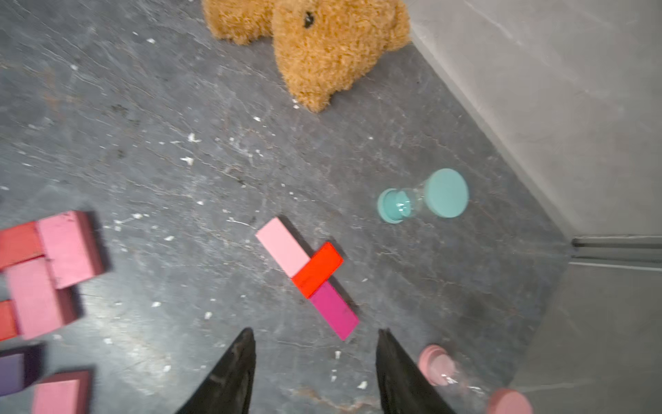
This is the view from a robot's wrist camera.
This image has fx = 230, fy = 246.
the teal hourglass at (x=422, y=199) left-right relation to gripper ... Right.
delta to the pink hourglass at (x=440, y=365) (gripper frame) ... Right: 14.5 centimetres, down: 19.5 centimetres, forward: 10.9 centimetres.
the magenta L-R distance from jaws ... Right: 1.5 centimetres.
jaw tips to the teal hourglass at (x=422, y=199) forward along the approach axis ... 14.7 centimetres.
